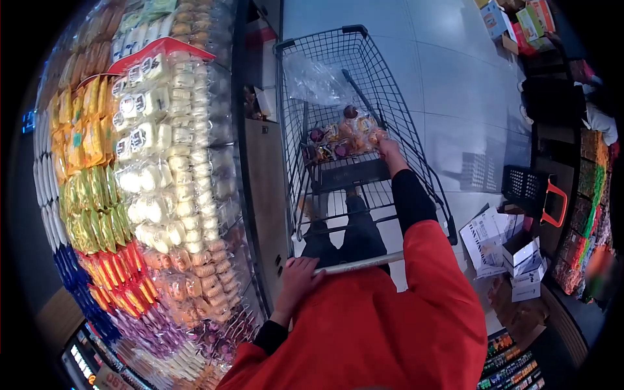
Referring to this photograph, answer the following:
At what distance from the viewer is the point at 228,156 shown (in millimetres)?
682

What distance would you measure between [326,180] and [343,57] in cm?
60.7

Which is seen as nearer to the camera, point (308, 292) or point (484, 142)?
point (308, 292)

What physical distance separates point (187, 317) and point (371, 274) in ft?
1.954

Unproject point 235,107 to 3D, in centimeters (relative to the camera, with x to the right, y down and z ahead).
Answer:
(-32.9, -37.2, 66.8)

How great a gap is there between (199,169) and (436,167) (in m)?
1.513

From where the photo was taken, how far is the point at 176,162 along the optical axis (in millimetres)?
418

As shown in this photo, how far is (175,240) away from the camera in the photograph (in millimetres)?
431

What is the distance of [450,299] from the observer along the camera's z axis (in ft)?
0.662

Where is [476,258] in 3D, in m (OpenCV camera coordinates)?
(1.630, 0.575, 1.553)

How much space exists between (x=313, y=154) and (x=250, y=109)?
0.527 m

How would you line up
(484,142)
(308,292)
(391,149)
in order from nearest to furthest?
(308,292)
(391,149)
(484,142)

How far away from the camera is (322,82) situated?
81.5 cm

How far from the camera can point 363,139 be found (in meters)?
0.840

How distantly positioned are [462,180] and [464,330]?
1.609 metres

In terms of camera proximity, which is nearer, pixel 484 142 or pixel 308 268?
pixel 308 268

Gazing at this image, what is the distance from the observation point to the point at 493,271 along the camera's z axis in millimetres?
1528

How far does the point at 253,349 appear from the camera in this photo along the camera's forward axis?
366 millimetres

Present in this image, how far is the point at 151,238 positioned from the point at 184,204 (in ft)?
0.464

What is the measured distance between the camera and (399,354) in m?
0.182

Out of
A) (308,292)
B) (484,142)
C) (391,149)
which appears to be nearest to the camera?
(308,292)

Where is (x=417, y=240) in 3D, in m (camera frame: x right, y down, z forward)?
(0.173, 0.067, 0.323)
